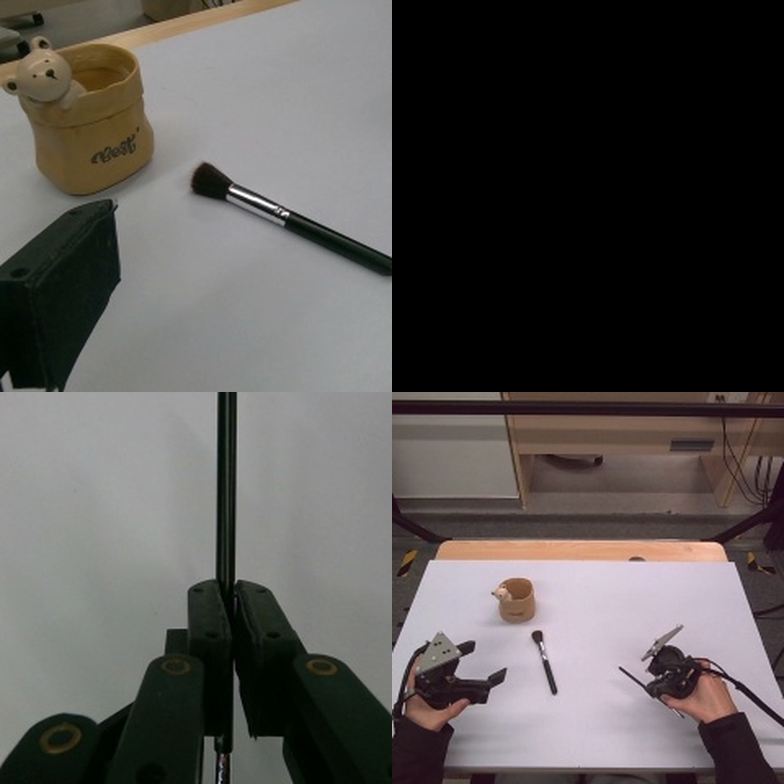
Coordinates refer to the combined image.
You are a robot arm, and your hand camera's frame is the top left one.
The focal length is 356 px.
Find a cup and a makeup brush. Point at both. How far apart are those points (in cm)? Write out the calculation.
Cup: at (90, 136), depth ≈ 22.2 cm
Makeup brush: at (291, 219), depth ≈ 23.4 cm
Gap across the image ≈ 13.8 cm
Depth gap = 23.4 − 22.2 = 1.2 cm
Distance = √(gap across the image² + depth gap²) = √(13.8² + 1.2²) = 13.9 cm
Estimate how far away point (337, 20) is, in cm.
49.4
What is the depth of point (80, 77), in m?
0.258
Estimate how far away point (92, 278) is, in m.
0.082
